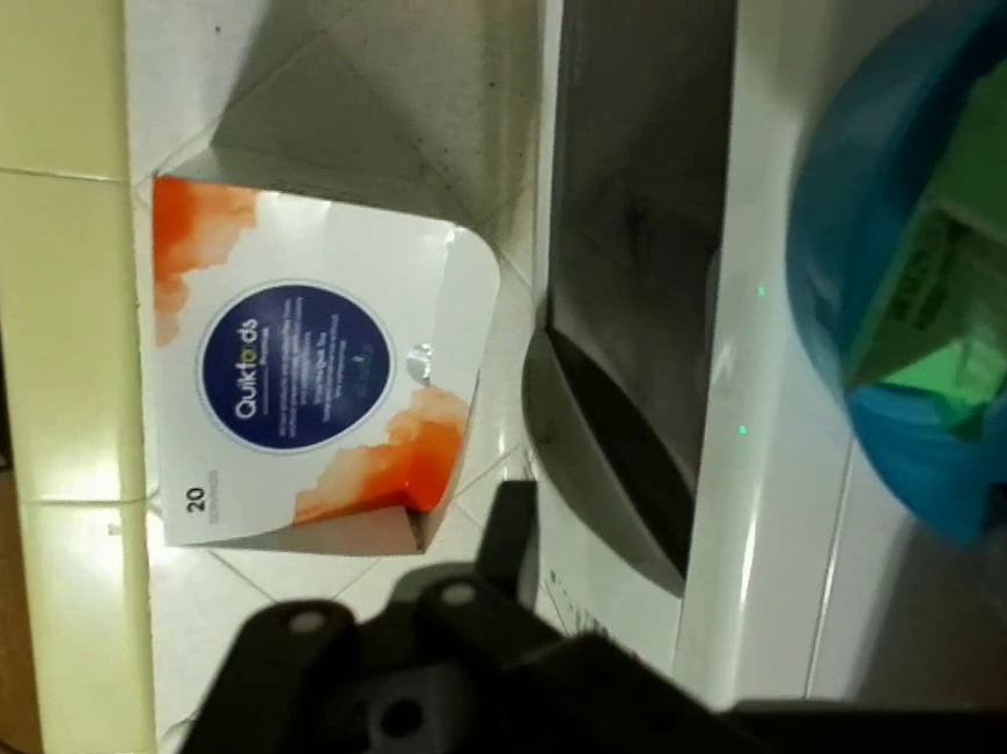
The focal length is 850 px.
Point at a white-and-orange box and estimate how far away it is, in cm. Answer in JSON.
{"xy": [323, 302], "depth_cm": 30.0}
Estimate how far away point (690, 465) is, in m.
0.32
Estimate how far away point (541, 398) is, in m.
0.36
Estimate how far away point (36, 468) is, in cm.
40.4
